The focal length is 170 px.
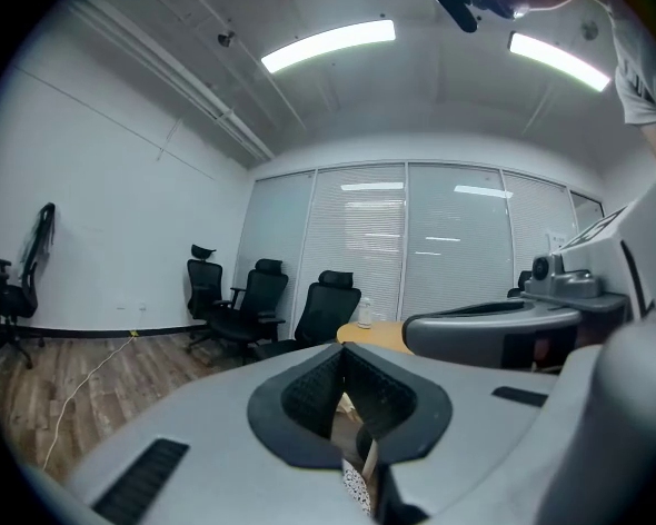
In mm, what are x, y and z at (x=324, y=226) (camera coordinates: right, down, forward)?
(-44, -396, 1807)

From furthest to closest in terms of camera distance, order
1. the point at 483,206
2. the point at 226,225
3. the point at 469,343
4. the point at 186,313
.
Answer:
the point at 226,225 → the point at 186,313 → the point at 483,206 → the point at 469,343

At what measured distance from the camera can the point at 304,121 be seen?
7.173ft

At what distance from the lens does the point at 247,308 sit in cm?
173.4

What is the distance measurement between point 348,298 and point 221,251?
193.0cm

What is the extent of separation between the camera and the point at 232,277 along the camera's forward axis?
89.02 inches

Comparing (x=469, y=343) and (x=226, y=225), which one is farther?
(x=226, y=225)

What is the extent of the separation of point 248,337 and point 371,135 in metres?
2.57

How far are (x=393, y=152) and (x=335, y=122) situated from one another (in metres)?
1.05

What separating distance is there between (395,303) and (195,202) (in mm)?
2589

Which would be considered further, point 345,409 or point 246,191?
point 246,191

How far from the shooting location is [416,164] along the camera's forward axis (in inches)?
59.10

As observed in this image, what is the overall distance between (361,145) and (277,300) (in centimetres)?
207.5

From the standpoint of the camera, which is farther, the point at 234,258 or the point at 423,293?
the point at 234,258

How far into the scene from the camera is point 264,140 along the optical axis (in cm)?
235.1

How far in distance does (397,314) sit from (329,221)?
1161mm

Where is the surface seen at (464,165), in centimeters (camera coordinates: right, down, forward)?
(142.5, -102.7, 129.4)

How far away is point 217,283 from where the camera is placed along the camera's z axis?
199.2 cm

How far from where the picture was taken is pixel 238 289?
6.469ft

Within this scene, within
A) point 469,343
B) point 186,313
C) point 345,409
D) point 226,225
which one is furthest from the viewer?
point 226,225

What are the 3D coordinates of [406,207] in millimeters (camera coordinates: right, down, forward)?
(765, -541, 1494)

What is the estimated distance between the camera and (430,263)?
1357 mm

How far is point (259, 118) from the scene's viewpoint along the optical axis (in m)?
2.08
